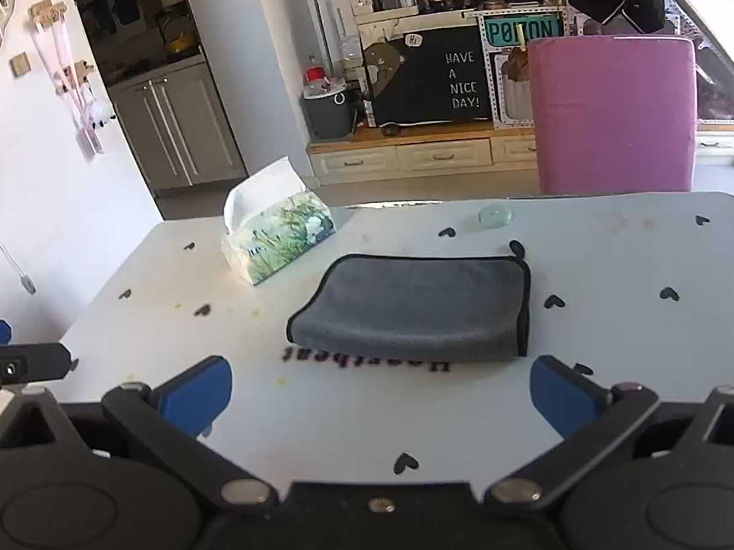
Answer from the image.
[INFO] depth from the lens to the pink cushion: 1.67 m
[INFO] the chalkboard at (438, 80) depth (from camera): 2.12 m
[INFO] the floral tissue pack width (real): 0.17 m
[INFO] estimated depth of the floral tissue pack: 0.71 m
